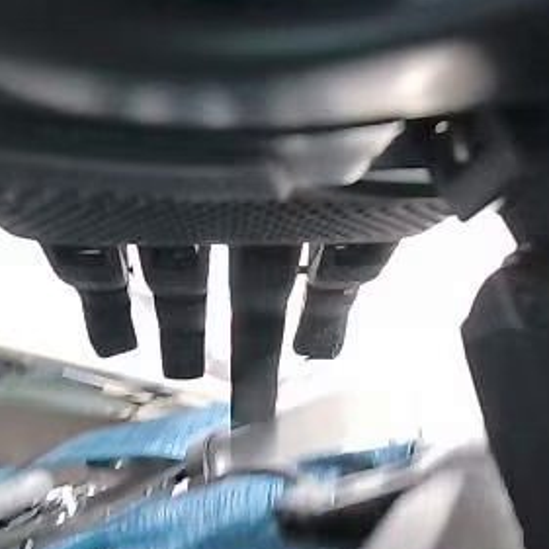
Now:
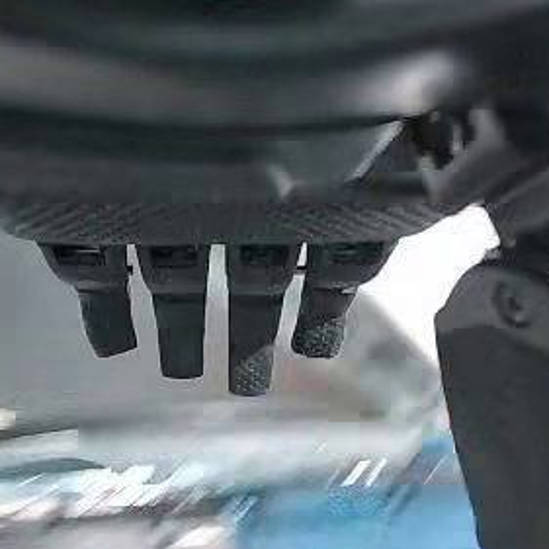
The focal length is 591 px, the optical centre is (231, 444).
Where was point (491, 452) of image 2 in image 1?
on the gripper
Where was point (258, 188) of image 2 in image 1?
on the gripper
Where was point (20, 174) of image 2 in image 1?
on the gripper
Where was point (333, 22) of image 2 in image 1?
on the gripper
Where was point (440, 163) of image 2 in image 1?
on the gripper
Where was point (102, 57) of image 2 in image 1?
on the gripper
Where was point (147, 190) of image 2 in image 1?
on the gripper
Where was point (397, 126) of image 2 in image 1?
on the gripper
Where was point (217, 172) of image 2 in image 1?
on the gripper
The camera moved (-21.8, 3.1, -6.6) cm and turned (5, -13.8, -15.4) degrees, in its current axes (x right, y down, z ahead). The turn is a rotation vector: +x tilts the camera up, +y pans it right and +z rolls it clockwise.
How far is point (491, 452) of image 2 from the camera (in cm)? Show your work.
Match in image 1: it moves with the camera, so can't triangulate
Depth by eye ~ 8.4 cm
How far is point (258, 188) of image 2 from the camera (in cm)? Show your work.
Match in image 1: it moves with the camera, so can't triangulate
Depth by eye ~ 6.5 cm
